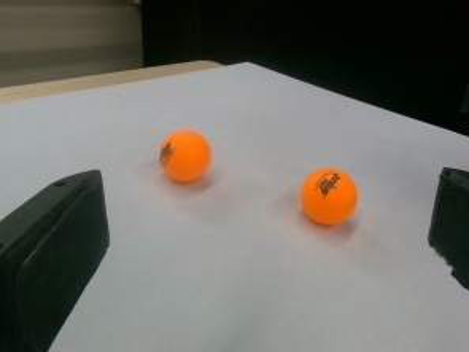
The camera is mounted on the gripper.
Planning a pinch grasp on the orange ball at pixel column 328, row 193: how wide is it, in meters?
0.04
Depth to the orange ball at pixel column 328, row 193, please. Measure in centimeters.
23
